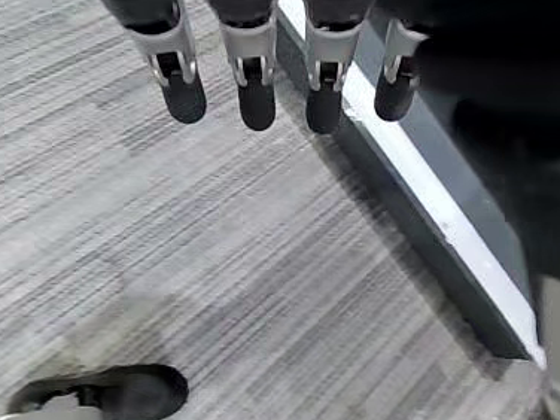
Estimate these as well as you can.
Depth ordering question: the surface at (107, 313) in front of the surface at (294, 142) relative to the camera? (yes/no)
yes
How far away does the surface at (49, 218) sit from the point where this was shot? Tell me briefly.
The surface at (49, 218) is at a depth of 23.7 inches.
Tell me which of the surface at (2, 320) and the surface at (215, 188) sits nearer to the lens. Answer in a sentence.
In the comparison between the surface at (2, 320) and the surface at (215, 188), the closer to the camera is the surface at (2, 320).
Can you tell how far the surface at (215, 396) is from the camera? Tell me briefly.
The surface at (215, 396) sits 24.0 inches from the camera.
So how far is the surface at (383, 264) from the surface at (2, 320)? Answer in a sentence.
The real-world distance between the surface at (383, 264) and the surface at (2, 320) is approximately 20.1 inches.
Next, the distance between the surface at (215, 188) and the surface at (294, 142). Answer in a sentence.
distance from the surface at (215, 188) to the surface at (294, 142) is roughly 5.8 inches
Give an estimate of the distance between the surface at (107, 313) and the surface at (49, 218). Answer in a sentence.
The real-world distance between the surface at (107, 313) and the surface at (49, 218) is approximately 5.4 inches.
